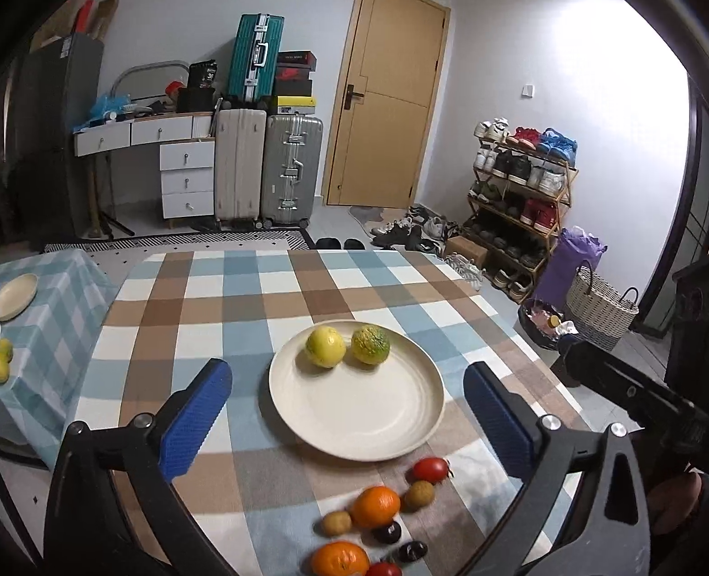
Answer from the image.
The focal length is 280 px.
From the lens, the shoe rack seen at 518,195 is about 1532 millimeters away.
The green-yellow citrus seen at 370,344 has a depth from the camera of 330 millimeters.
The direct distance between the cream plate seen at 354,404 and the red tomato seen at 430,468 works out to 114 millimeters.
The distance from the camera to the red tomato seen at 430,468 is 217 millimeters.
The distance between the lens and the point at 165,189 is 1362 millimeters.
Comparing the point at 386,377 and the point at 256,452, the more distant object is the point at 386,377.
